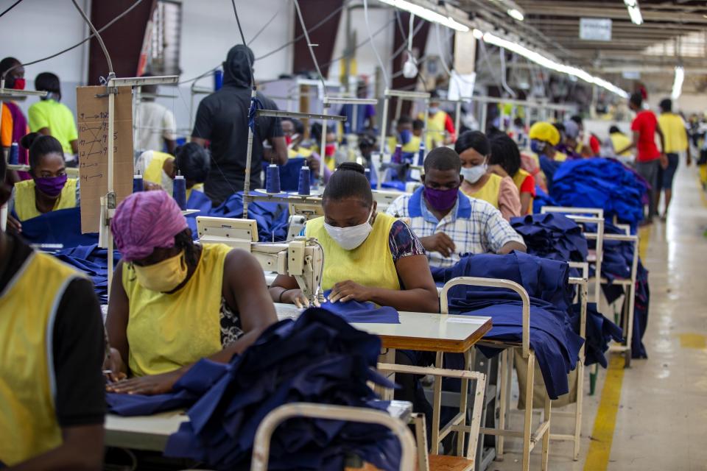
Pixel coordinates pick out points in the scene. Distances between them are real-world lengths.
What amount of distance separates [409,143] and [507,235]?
6.76m

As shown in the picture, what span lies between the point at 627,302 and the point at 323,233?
123 inches

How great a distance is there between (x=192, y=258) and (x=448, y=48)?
815cm

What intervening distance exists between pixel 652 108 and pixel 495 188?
4079 centimetres

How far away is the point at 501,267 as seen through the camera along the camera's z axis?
4098 millimetres

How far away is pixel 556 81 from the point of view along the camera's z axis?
27.2 metres

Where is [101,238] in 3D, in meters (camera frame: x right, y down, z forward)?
(-0.81, 0.01, 3.11)

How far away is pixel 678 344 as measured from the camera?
6.97 m

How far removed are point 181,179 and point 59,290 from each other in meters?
2.76

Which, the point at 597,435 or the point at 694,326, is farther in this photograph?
the point at 694,326

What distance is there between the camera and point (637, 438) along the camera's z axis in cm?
486

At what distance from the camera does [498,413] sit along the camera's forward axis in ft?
15.5

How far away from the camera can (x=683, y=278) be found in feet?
32.1

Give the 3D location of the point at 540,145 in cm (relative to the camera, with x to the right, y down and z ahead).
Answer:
(188, -91, 980)

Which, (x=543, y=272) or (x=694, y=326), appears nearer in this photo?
(x=543, y=272)

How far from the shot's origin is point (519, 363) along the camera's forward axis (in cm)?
484

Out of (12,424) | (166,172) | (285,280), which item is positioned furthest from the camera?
(166,172)

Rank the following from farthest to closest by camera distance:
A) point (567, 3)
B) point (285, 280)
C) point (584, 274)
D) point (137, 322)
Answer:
1. point (567, 3)
2. point (584, 274)
3. point (285, 280)
4. point (137, 322)

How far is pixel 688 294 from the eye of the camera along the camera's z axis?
29.2 ft

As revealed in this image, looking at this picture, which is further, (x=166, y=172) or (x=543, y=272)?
(x=166, y=172)

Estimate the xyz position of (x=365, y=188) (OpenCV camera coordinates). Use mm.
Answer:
(44, -170, 3484)

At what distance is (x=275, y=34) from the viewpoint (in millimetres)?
14414

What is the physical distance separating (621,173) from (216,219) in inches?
179
